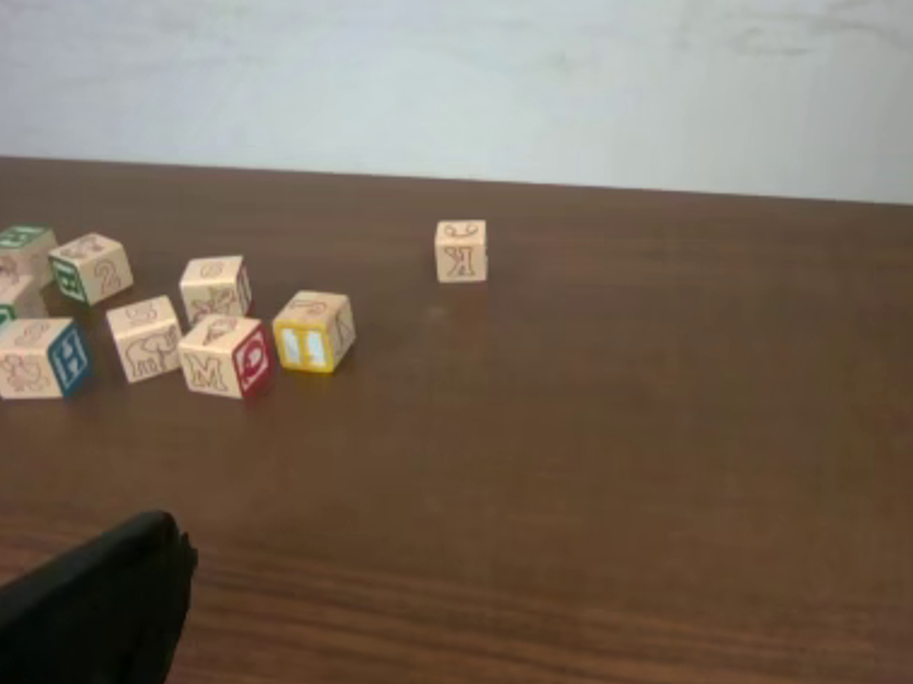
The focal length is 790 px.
With 12 o'clock as straight ahead, which is closer to the direction of the yellow-faced block seen at (312, 329) for a viewer at the camera looking where it looks: 3 o'clock or 9 o'clock?
A: 9 o'clock
B: 3 o'clock
A: 9 o'clock
If the yellow-faced block seen at (312, 329) and the lone block seen at (462, 247) were packed in a box in reverse order from how the photo shows them, which side would the yellow-faced block seen at (312, 329) be on, left or right?
A: right
B: left
A: right
